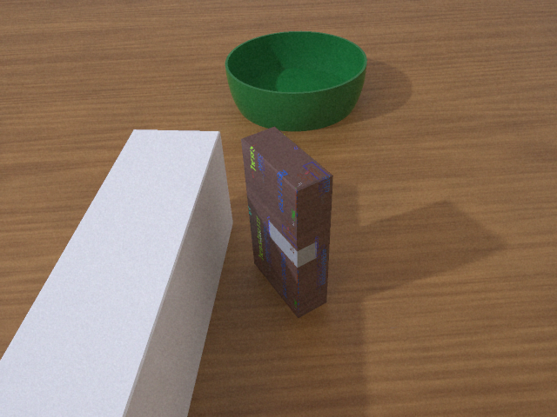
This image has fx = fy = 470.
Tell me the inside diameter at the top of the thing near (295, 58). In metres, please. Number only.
0.131
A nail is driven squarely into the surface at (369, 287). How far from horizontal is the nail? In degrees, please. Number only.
90
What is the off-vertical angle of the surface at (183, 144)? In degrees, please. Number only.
90
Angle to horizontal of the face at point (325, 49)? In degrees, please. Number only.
84
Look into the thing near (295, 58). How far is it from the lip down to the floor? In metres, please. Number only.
0.039
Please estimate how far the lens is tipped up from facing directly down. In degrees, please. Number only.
48
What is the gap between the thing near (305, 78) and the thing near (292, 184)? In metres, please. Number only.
0.143
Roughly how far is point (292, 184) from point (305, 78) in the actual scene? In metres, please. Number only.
0.314
